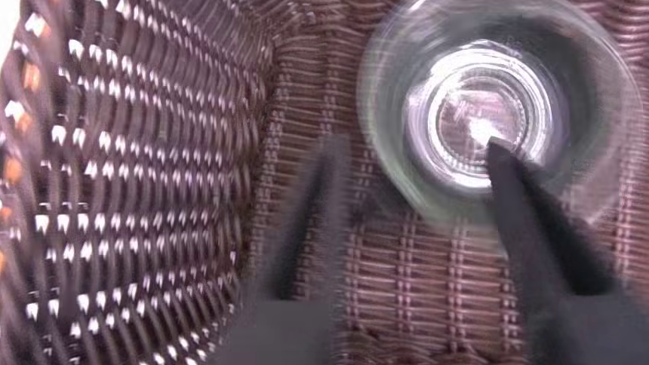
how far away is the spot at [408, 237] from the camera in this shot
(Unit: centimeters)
I'd say 20.6 centimeters.
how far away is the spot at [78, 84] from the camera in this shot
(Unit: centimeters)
I'd say 14.1 centimeters.
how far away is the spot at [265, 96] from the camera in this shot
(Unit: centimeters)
I'd say 22.2 centimeters.
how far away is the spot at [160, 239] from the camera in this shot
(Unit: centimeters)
I'd say 17.4 centimeters.
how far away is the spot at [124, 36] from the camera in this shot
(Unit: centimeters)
I'd say 15.4 centimeters.
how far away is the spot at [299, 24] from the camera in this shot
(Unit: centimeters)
I'd say 21.7 centimeters.
